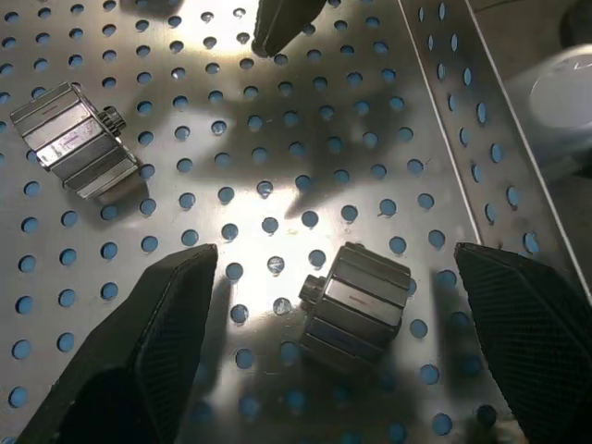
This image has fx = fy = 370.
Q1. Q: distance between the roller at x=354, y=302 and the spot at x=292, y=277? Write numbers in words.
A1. three centimetres

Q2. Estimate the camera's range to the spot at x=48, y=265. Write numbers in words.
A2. thirteen centimetres

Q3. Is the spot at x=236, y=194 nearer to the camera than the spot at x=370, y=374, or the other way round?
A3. the spot at x=370, y=374

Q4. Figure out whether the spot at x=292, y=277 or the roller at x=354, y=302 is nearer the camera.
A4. the roller at x=354, y=302

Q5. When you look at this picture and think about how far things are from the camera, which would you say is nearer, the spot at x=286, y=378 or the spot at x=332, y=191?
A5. the spot at x=286, y=378

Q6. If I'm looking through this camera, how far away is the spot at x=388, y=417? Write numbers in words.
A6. eleven centimetres

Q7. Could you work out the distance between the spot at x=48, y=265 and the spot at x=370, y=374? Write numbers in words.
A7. eleven centimetres

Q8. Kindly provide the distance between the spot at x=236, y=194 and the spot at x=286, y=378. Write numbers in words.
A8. six centimetres

